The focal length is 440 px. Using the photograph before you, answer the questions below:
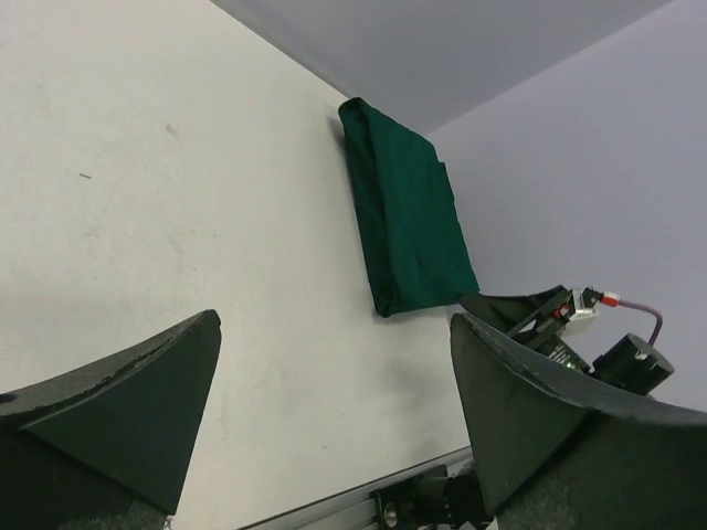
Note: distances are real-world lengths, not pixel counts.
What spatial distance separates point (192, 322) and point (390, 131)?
0.721m

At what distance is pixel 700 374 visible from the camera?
0.698 metres

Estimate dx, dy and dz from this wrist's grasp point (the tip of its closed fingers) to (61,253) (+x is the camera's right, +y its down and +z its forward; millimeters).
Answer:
(-246, -31, 222)

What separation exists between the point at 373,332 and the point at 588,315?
309mm

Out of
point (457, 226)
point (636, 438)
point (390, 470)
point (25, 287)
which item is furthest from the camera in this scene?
point (457, 226)

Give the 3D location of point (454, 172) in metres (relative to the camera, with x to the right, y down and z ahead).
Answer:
(0.248, -0.233, 1.041)

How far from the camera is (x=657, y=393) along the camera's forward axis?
73.0 cm

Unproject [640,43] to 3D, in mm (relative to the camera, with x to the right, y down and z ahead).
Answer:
(554, -434, 823)

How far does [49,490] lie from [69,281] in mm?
364

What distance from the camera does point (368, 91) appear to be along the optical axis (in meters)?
0.930

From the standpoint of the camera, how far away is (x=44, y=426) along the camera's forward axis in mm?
64

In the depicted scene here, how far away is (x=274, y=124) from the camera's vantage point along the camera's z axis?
2.143ft

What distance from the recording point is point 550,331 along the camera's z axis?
525 mm

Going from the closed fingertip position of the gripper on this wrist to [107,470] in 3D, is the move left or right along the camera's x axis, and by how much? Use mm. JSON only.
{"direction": "left", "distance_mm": 41}

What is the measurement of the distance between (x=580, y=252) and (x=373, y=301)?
1.419ft

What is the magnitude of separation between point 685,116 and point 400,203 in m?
0.532

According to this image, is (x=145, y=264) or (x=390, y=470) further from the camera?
(x=390, y=470)

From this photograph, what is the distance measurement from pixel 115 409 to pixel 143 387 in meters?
0.011

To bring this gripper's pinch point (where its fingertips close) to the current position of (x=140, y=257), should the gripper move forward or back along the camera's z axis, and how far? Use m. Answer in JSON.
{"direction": "forward", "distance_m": 0.279}

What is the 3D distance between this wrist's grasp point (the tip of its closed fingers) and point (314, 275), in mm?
480

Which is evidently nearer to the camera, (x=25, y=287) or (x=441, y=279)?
(x=25, y=287)

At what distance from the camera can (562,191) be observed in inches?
34.51

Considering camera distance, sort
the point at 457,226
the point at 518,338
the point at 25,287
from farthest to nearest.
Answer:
the point at 457,226 > the point at 518,338 > the point at 25,287

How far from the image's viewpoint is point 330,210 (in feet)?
2.311

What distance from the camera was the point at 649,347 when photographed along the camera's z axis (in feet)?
1.538

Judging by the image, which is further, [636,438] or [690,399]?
[690,399]

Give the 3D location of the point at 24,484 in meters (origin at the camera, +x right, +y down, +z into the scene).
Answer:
(-0.047, 0.031, 0.061)
